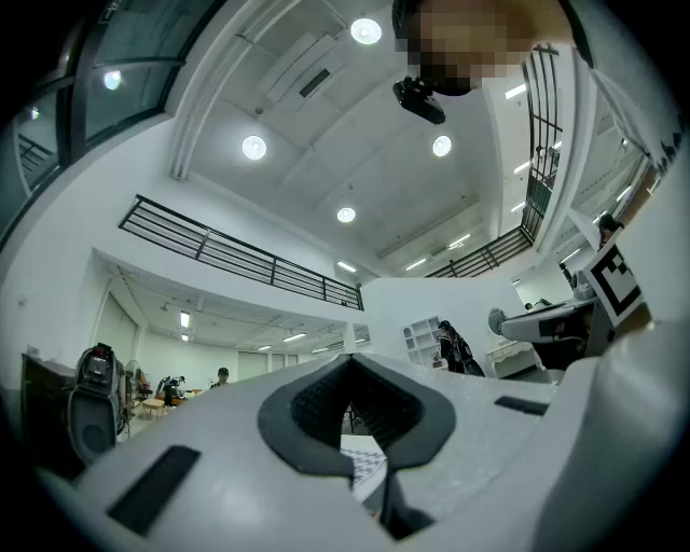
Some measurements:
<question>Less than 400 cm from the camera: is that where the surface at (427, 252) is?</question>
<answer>no</answer>
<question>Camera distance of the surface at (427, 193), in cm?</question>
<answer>about 571 cm</answer>
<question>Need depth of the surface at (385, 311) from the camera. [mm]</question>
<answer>about 5101 mm</answer>
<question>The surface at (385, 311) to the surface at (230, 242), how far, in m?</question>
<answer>about 4.72 m</answer>
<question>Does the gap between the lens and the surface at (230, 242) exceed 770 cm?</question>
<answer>no</answer>
